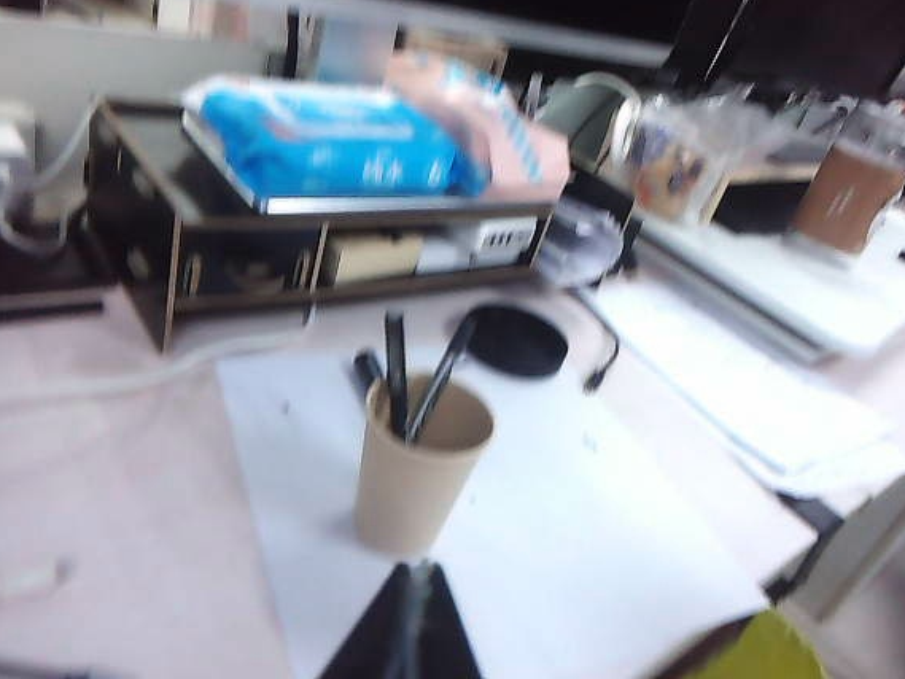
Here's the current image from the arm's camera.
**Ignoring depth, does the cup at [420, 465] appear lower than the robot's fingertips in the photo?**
No

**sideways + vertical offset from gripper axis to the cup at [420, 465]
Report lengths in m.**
Left 0.03 meters / down 0.18 meters

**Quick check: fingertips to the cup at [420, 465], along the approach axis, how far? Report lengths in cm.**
22 centimeters

